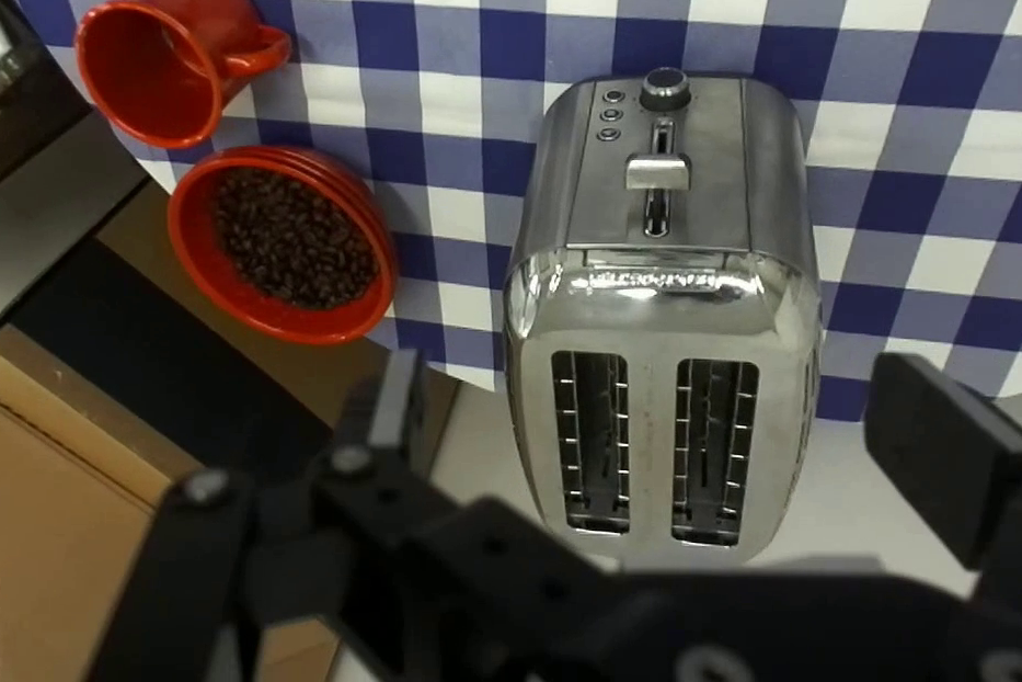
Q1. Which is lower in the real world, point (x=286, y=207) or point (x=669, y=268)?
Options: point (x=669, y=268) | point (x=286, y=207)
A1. point (x=286, y=207)

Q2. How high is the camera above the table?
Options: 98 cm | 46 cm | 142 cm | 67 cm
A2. 46 cm

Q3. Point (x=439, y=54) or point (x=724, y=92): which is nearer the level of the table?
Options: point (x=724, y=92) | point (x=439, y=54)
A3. point (x=439, y=54)

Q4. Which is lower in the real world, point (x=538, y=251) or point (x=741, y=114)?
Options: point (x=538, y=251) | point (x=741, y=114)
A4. point (x=741, y=114)

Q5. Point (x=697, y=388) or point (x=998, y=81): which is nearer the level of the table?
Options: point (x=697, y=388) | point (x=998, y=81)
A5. point (x=998, y=81)

